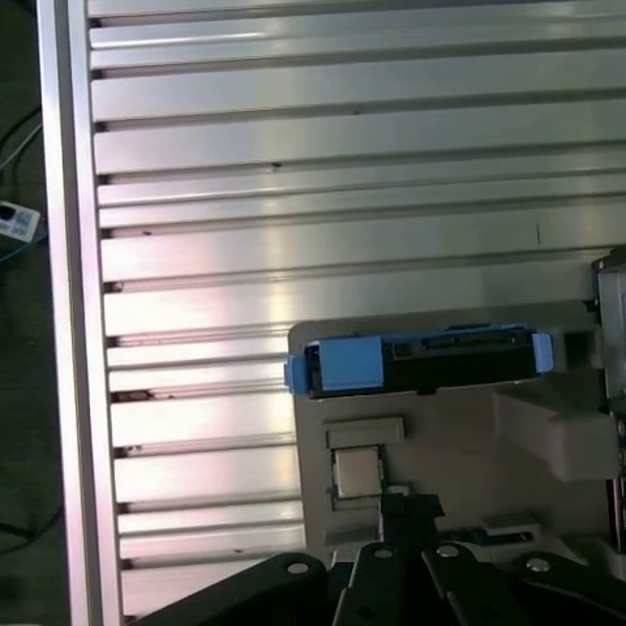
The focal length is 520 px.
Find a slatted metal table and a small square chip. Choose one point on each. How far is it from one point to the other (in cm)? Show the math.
Slatted metal table: pixel (351, 171), depth ≈ 38.4 cm
Small square chip: pixel (356, 471), depth ≈ 35.6 cm
Gap across the image ≈ 21.4 cm
Depth gap = 38.4 - 35.6 = 2.8 cm
Straight-line distance = sqrt(gap across the image^2 + depth gap^2) = sqrt(21.4^2 + 2.8^2) = 21.6 cm
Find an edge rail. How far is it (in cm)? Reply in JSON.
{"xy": [69, 327], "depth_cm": 37.2}
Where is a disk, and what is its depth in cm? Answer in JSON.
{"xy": [415, 361], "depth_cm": 22.2}
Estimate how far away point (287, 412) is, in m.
0.374
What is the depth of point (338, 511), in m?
0.360
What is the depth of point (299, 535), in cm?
37.1
